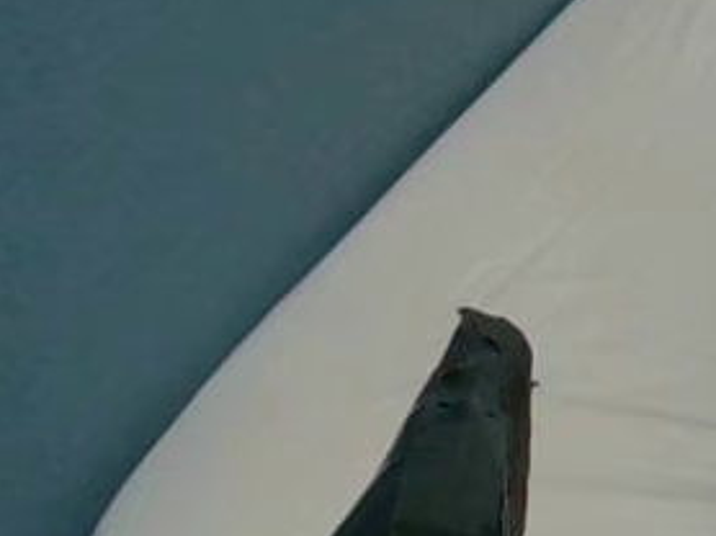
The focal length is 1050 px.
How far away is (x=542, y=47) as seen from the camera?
80.8cm

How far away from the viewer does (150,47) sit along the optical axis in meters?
0.54

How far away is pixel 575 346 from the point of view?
59.0 centimetres

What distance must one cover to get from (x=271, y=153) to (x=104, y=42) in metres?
0.14

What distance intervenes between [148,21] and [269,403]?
0.22 m

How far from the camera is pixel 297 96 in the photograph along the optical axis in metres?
0.63

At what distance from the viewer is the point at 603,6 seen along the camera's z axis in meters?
0.83

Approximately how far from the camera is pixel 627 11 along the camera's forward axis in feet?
2.69

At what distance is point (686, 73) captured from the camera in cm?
75.3

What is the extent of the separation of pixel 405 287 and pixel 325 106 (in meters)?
0.12

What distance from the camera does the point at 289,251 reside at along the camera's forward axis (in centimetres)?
67.3

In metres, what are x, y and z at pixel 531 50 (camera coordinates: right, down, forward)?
(0.136, -0.171, 0.807)

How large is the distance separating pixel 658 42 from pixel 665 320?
0.29m

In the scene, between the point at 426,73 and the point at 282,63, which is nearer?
the point at 282,63

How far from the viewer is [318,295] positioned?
66.3 cm

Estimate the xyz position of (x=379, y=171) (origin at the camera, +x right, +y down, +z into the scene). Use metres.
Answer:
(0.016, -0.066, 0.721)

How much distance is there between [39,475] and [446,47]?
0.38 metres

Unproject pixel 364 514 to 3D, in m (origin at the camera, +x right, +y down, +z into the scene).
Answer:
(0.001, 0.018, 0.076)

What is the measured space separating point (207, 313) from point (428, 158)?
0.666 ft
